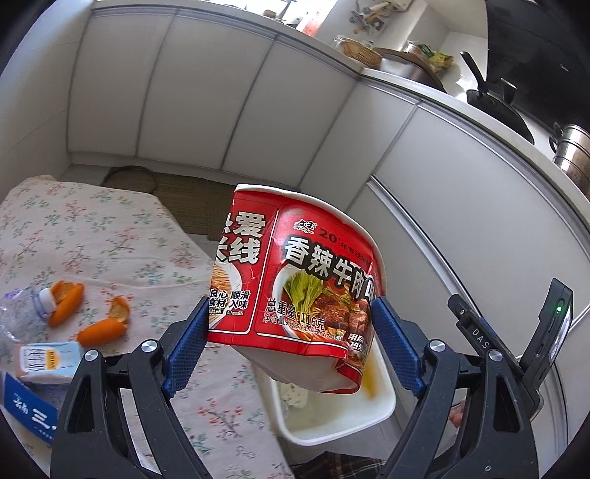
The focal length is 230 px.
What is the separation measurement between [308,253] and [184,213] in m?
0.81

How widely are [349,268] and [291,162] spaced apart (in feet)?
3.27

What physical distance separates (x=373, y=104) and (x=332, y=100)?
205mm

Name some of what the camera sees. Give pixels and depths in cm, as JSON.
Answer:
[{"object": "white bin", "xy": [383, 402], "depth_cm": 31.3}, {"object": "floral counter", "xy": [121, 228], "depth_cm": 31.5}]

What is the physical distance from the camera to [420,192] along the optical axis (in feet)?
1.79

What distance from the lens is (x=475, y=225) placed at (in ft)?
1.32

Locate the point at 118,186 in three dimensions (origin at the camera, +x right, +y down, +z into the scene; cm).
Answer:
(-72.0, -22.4, 70.1)

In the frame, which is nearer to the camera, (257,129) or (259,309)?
(259,309)

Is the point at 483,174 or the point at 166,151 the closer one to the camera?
the point at 483,174

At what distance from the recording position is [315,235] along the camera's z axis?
0.11 metres

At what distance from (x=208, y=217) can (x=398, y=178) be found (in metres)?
0.69

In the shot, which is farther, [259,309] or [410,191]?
[410,191]

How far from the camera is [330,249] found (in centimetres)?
10.8

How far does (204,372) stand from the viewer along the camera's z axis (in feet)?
0.78

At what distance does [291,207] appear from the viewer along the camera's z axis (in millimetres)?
112

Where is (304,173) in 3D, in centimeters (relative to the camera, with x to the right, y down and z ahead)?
(4.6, -33.5, 109.2)

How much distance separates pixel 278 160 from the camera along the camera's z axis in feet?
3.28

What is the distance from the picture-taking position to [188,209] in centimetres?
81.0
